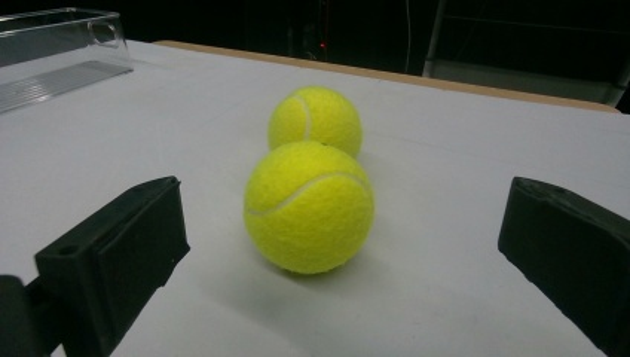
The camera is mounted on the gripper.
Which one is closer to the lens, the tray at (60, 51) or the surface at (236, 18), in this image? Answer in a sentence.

In the depth comparison of the tray at (60, 51) and the surface at (236, 18), the closer one is the tray at (60, 51).

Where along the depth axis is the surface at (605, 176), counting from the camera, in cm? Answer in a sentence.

The distance between the lens and the surface at (605, 176) is 24.7 cm.

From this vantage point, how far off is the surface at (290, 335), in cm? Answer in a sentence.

The range from the camera to the surface at (290, 335) is 14.4 cm.

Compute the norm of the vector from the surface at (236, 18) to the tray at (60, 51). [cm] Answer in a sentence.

A straight line from the surface at (236, 18) to the tray at (60, 51) would be 115.1 cm long.

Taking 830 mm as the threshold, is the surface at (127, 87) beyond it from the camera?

No.

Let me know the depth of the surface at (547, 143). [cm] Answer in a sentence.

The camera sees the surface at (547, 143) at a depth of 28.6 cm.

